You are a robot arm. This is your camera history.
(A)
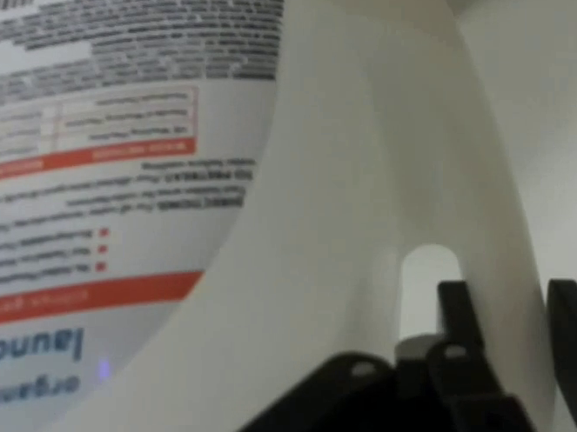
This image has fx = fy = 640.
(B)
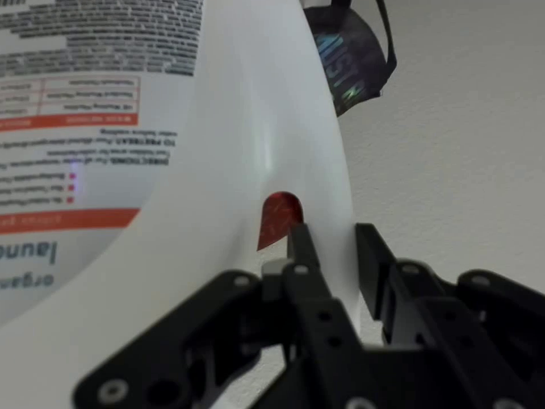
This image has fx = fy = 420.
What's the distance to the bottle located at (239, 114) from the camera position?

Roughly 17.2 cm

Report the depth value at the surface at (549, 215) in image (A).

Roughly 36.6 cm

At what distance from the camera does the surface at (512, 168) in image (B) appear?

Roughly 92.0 cm

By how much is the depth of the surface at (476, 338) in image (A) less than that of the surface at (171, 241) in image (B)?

2.5 cm

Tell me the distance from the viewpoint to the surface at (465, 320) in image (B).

Roughly 9.8 cm

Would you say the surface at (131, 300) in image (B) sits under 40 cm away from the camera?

Yes

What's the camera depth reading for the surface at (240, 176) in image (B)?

Roughly 16.7 cm

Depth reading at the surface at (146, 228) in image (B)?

Roughly 15.1 cm

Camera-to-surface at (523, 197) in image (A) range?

Roughly 34.7 cm

